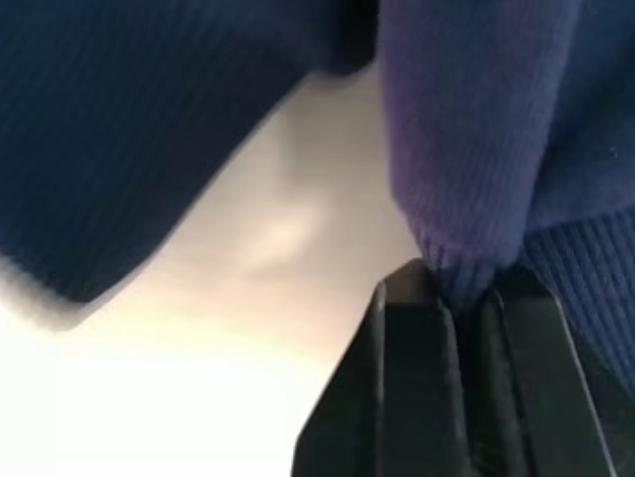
the spot at pixel 396,312 distance from lens: 7 cm
range the spot at pixel 540,472 to the spot at pixel 396,312: 2 cm
the spot at pixel 527,35 distance from the spot at pixel 589,395: 4 cm
distance camera to the spot at pixel 589,395: 6 cm
